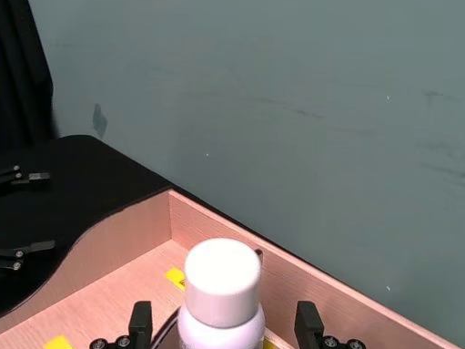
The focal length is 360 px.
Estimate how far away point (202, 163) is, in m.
0.558
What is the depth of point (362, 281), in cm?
41.3
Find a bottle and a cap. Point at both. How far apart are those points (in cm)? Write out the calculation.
Bottle: pixel (221, 316), depth ≈ 15.7 cm
Cap: pixel (223, 266), depth ≈ 16.0 cm
Offset in the image plane ≈ 2.2 cm
Depth offset = 16.0 − 15.7 = 0.3 cm
Total distance = √(offset in the image plane² + depth offset²) = √(2.2² + 0.3²) = 2.2 cm
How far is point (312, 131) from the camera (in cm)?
39.0
